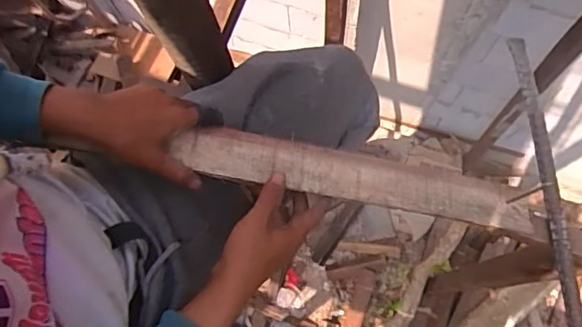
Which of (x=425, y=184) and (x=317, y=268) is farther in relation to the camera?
(x=317, y=268)

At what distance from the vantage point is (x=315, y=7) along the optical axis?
183.2cm

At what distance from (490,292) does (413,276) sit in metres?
0.376

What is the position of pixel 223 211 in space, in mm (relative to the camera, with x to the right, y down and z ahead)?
(-82, 58, 620)

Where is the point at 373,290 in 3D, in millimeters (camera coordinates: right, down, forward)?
(376, 574, 2334)

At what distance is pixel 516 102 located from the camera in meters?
1.619

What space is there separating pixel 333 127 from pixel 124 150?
0.851 ft

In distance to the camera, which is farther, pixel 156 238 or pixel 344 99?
pixel 344 99

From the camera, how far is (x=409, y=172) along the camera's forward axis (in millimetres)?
606

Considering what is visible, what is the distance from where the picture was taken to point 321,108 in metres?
0.630

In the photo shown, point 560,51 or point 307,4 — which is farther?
point 307,4

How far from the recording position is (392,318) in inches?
84.16

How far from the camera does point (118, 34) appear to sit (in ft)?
7.911

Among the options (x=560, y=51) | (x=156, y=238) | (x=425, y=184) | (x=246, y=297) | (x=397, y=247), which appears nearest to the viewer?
(x=246, y=297)

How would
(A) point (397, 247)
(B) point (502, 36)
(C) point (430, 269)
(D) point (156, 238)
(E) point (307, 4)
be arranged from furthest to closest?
(A) point (397, 247), (C) point (430, 269), (E) point (307, 4), (B) point (502, 36), (D) point (156, 238)

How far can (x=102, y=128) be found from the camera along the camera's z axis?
494 millimetres

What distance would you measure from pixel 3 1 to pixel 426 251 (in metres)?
2.298

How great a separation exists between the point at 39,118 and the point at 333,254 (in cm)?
200.2

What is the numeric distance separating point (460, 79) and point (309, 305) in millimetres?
1170

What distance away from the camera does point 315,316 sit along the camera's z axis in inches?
90.89

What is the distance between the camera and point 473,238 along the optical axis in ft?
7.826

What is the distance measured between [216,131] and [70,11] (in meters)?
2.154

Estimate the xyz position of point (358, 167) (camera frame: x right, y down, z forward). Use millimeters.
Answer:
(77, 4, 592)
